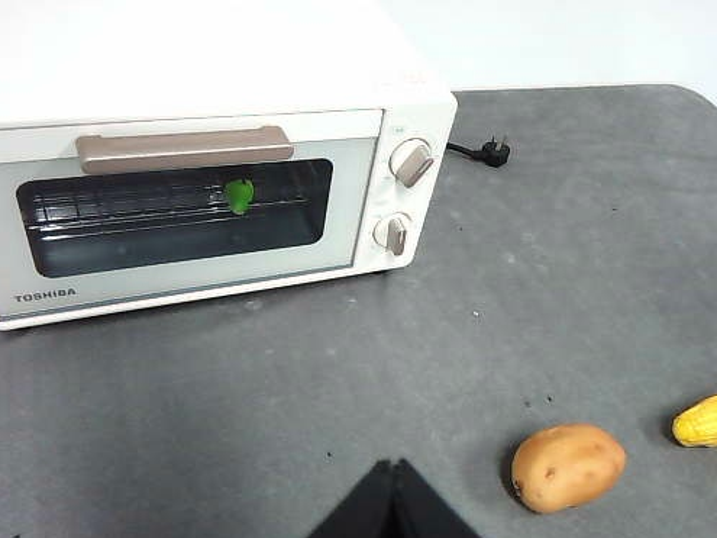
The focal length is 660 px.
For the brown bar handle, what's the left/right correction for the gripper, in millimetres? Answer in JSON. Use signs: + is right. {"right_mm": -135}
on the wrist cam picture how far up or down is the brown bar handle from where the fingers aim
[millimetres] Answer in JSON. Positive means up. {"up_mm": 42}
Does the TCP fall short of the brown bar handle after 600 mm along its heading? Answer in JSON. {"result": false}
